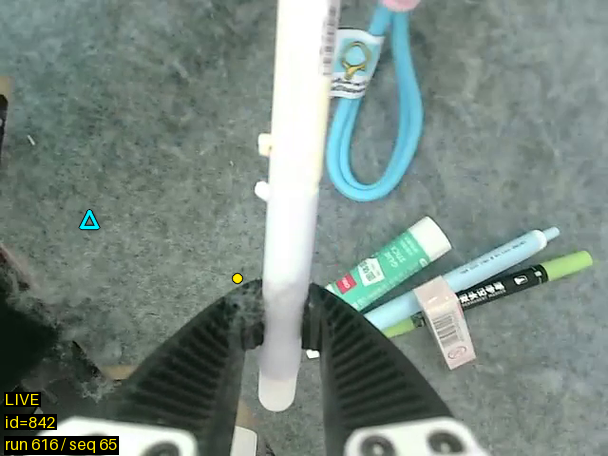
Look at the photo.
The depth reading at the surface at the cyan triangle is 214 millimeters.
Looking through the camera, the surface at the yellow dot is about 226 millimeters away.
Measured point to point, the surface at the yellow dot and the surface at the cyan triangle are 78 millimeters apart.
